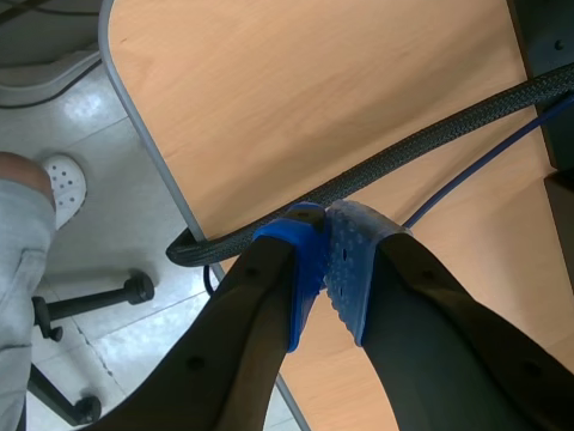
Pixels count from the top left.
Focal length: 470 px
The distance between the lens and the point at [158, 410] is 6.1 cm.
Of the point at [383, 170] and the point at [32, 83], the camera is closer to the point at [383, 170].
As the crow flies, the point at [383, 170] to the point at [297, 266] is 19.1 cm.
